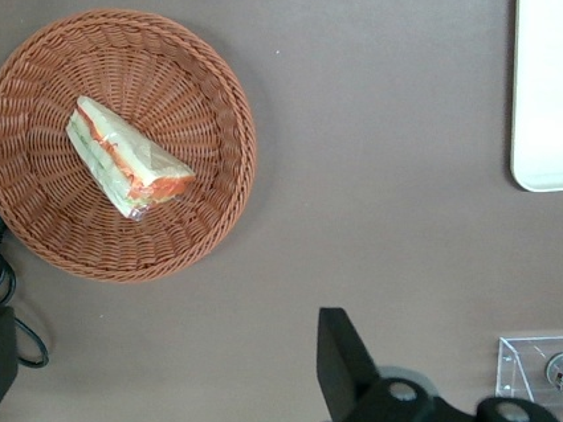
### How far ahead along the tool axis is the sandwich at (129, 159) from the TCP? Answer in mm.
326 millimetres.

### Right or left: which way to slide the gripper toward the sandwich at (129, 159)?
Left.

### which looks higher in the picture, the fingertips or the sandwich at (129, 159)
The sandwich at (129, 159).

